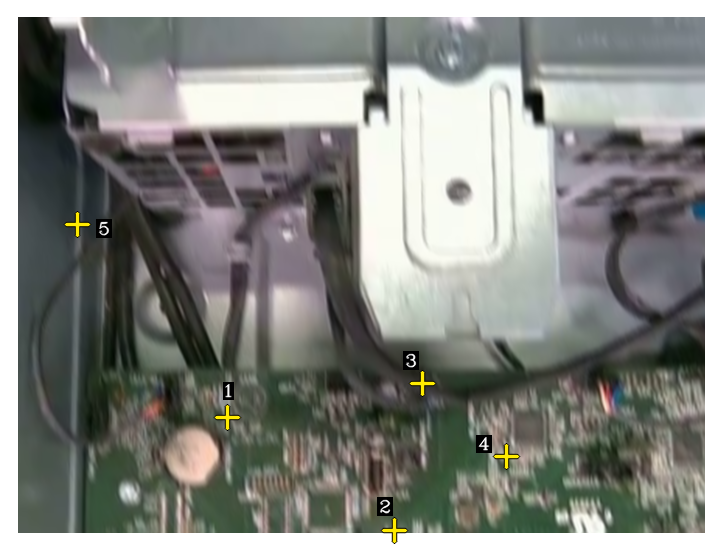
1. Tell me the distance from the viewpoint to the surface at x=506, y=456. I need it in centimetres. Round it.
About 23 cm.
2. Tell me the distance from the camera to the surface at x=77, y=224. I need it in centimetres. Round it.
I'd estimate 22 cm.
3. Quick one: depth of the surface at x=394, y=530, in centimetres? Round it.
I'd say 22 cm.
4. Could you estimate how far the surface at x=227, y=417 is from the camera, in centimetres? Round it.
I'd say 22 cm.
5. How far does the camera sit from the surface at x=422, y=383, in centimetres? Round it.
It's about 19 cm away.
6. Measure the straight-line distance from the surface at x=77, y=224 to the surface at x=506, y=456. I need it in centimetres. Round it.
Roughly 18 cm in a straight line.
